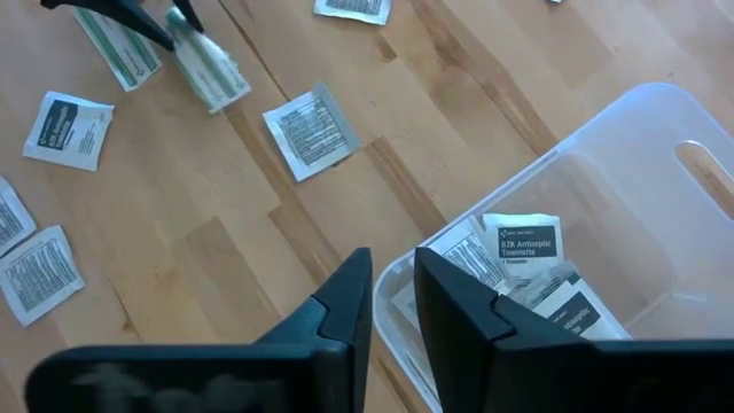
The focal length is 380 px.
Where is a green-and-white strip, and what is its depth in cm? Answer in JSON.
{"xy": [220, 85], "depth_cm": 27.7}
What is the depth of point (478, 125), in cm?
26.9
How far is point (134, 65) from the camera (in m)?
0.282
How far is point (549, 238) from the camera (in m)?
0.241
